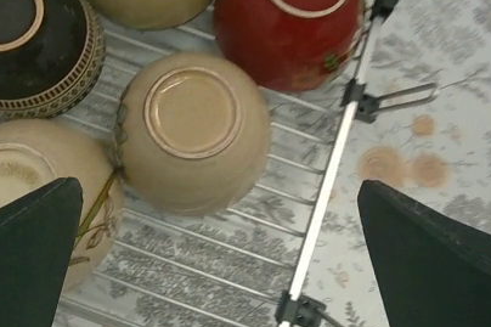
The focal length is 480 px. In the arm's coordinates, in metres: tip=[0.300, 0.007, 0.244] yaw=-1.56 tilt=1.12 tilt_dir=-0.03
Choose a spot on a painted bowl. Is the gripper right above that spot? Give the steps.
Painted bowl: at (193, 122)
Going straight down, the gripper lands at: (195, 227)
Gap right in the image ≈ -0.005 m
Gap up in the image ≈ 0.056 m
Image right, in the arm's axes = (cos(yaw), sin(yaw)) = (cos(-1.56), sin(-1.56)) = (0.011, -1.000)
Image up, in the arm's axes = (-sin(yaw), cos(yaw)) = (1.000, 0.011)
Move = gap right × image right + gap up × image up = -0.005 × (0.011, -1.000) + 0.056 × (1.000, 0.011) = (0.056, 0.006) m
Goal = tip + move = (0.300, 0.007) + (0.056, 0.006) = (0.356, 0.013) m
Distance to move = √(0.056² + 0.006²) = 0.056 m
Lined up (within 0.02 m)? 0.056 ≥ 0.02, so no
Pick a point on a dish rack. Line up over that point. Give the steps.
Dish rack: at (173, 317)
Going straight down, the gripper lands at: (195, 227)
Gap right in the image ≈ -0.015 m
Gap up in the image ≈ -0.067 m
Image right, in the arm's axes = (cos(yaw), sin(yaw)) = (cos(-1.56), sin(-1.56)) = (0.011, -1.000)
Image up, in the arm's axes = (-sin(yaw), cos(yaw)) = (1.000, 0.011)
Move = gap right × image right + gap up × image up = -0.015 × (0.011, -1.000) + (-0.067) × (1.000, 0.011) = (-0.067, 0.014) m
Goal = tip + move = (0.300, 0.007) + (-0.067, 0.014) = (0.233, 0.021) m
Distance to move = √((-0.067)² + 0.014²) = 0.068 m
Lined up before moving (within 0.02 m)? 0.068 ≥ 0.02, so no
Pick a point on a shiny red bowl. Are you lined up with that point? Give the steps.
Shiny red bowl: at (291, 4)
Going straight down, the gripper lands at: (195, 227)
Gap right in the image ≈ 0.054 m
Gap up in the image ≈ 0.134 m
Image right, in the arm's axes = (cos(yaw), sin(yaw)) = (cos(-1.56), sin(-1.56)) = (0.011, -1.000)
Image up, in the arm's axes = (-sin(yaw), cos(yaw)) = (1.000, 0.011)
Move = gap right × image right + gap up × image up = 0.054 × (0.011, -1.000) + 0.134 × (1.000, 0.011) = (0.135, -0.053) m
Goal = tip + move = (0.300, 0.007) + (0.135, -0.053) = (0.435, -0.046) m
Distance to move = √(0.135² + (-0.053)²) = 0.145 m
Lined up (within 0.02 m)? 0.145 ≥ 0.02, so no
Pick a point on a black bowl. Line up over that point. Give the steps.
Black bowl: at (18, 34)
Going straight down, the gripper lands at: (195, 227)
Gap right in the image ≈ -0.113 m
Gap up in the image ≈ 0.108 m
Image right, in the arm's axes = (cos(yaw), sin(yaw)) = (cos(-1.56), sin(-1.56)) = (0.011, -1.000)
Image up, in the arm's axes = (-sin(yaw), cos(yaw)) = (1.000, 0.011)
Move = gap right × image right + gap up × image up = -0.113 × (0.011, -1.000) + 0.108 × (1.000, 0.011) = (0.107, 0.114) m
Goal = tip + move = (0.300, 0.007) + (0.107, 0.114) = (0.407, 0.121) m
Distance to move = √(0.107² + 0.114²) = 0.156 m
Lined up before moving (within 0.02 m)? 0.156 ≥ 0.02, so no
